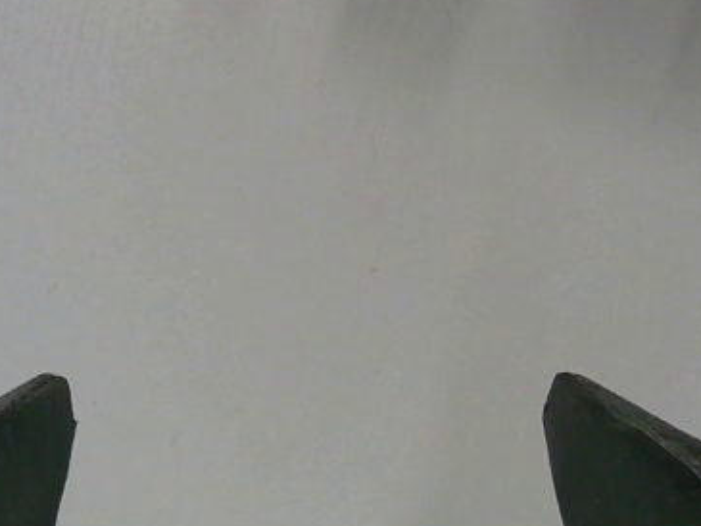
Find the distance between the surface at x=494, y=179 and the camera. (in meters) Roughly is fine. 0.22 m.
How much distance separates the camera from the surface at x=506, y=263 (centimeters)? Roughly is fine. 22 cm from the camera.
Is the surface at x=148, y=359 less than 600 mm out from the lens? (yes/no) yes
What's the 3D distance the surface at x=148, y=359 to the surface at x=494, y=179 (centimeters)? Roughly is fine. Approximately 11 cm.
